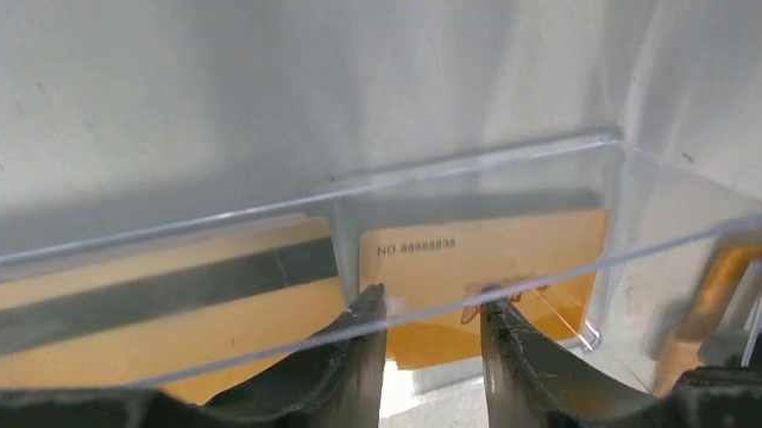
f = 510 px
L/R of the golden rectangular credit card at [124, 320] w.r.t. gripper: left
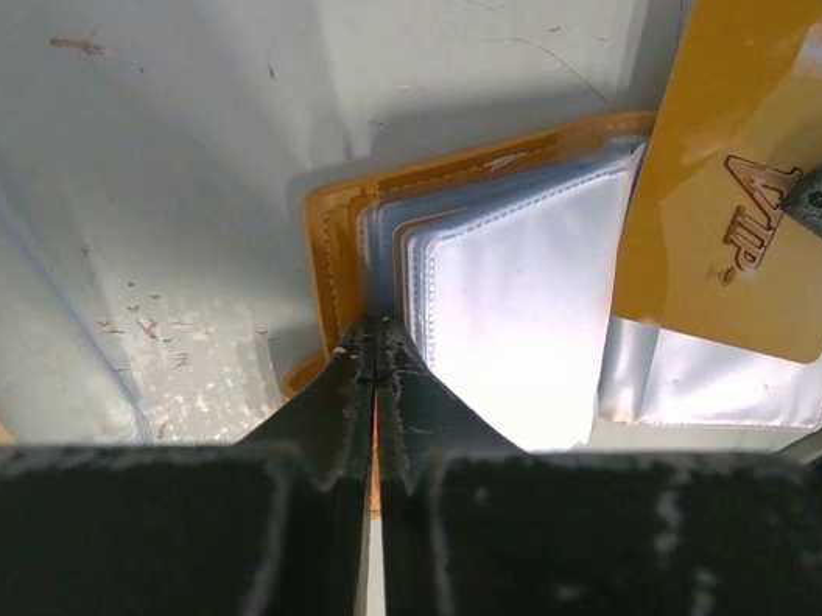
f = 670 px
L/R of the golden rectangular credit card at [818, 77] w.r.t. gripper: right
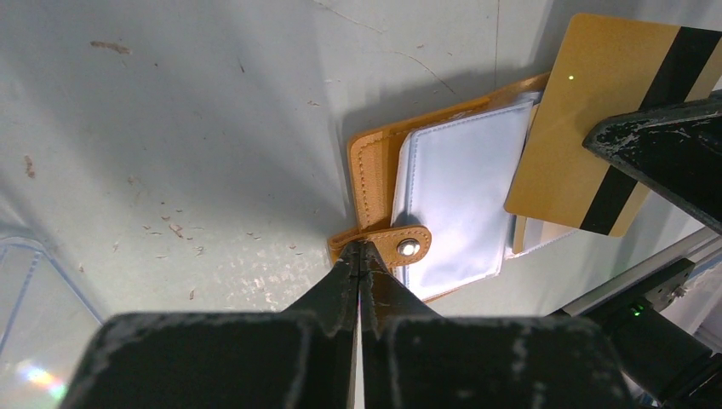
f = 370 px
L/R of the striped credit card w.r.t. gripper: right
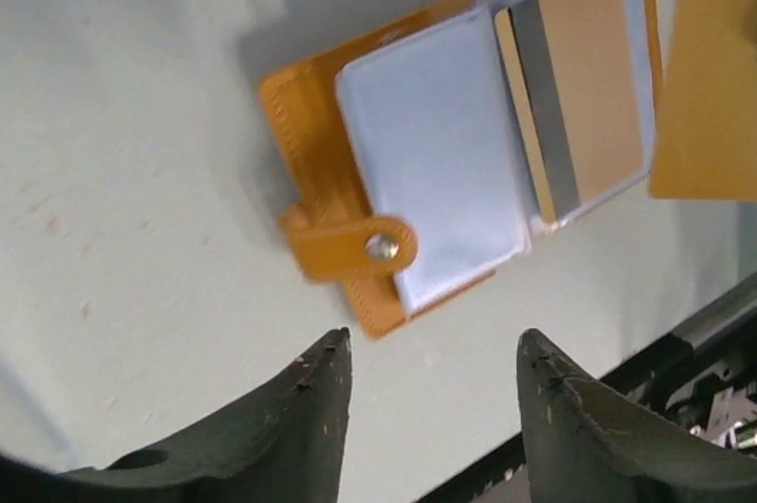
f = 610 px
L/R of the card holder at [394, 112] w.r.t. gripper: left
